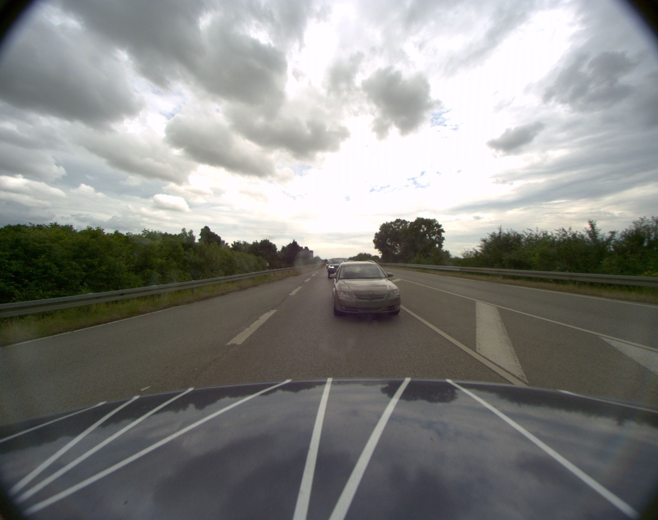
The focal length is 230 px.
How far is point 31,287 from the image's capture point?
10.5 metres

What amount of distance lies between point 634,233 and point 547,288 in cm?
410

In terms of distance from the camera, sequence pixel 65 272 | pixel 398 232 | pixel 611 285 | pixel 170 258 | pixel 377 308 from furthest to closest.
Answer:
pixel 398 232 → pixel 170 258 → pixel 65 272 → pixel 611 285 → pixel 377 308

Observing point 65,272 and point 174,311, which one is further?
point 65,272

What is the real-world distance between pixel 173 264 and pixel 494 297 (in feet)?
79.5

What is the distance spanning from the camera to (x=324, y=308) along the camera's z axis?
781cm

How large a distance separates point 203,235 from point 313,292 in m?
30.9

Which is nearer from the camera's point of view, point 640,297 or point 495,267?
point 640,297

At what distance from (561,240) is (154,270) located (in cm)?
2756

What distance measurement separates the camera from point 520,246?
1524 cm

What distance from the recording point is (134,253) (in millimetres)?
17169

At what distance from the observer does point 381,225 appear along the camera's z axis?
164 feet

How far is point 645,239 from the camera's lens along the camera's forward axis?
9.65 metres

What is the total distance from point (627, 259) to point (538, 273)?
279cm

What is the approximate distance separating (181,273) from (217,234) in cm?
1743

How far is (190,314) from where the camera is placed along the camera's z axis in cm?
763

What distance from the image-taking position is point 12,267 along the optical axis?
10.4 meters

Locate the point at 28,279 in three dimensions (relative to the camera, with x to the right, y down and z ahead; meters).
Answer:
(-14.10, 0.78, 10.80)

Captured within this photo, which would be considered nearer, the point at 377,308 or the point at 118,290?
the point at 377,308

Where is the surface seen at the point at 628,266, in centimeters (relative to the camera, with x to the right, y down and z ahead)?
(1158, 16, 896)

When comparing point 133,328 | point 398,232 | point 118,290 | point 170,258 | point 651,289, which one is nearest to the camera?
point 133,328

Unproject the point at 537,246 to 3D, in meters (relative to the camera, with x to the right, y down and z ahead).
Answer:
(11.59, -0.92, 12.94)

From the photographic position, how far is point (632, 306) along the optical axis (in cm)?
694
